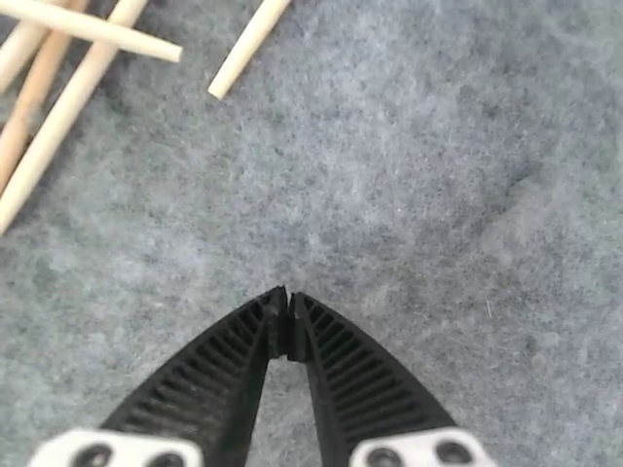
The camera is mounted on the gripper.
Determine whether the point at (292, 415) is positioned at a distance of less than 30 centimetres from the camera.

yes

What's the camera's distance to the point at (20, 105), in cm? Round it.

11

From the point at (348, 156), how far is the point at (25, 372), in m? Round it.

0.11

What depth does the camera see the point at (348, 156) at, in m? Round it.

0.13

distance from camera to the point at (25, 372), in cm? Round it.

13

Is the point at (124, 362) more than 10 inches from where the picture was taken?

no

